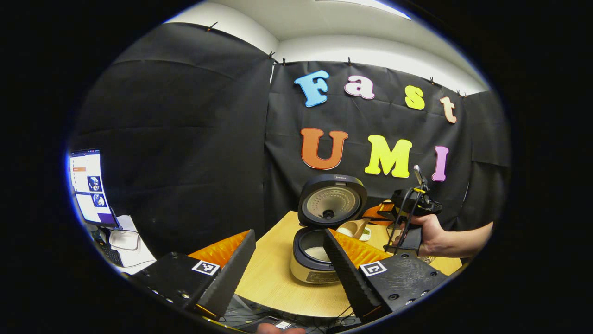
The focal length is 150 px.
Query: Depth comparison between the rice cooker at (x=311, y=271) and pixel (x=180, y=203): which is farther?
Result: Pixel (x=180, y=203).
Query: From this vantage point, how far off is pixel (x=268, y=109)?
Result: 98.4cm.
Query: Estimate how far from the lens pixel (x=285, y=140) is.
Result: 101.2cm.
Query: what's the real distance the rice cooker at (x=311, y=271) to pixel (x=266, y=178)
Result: 82.8cm.
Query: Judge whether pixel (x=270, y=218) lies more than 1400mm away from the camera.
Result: No.
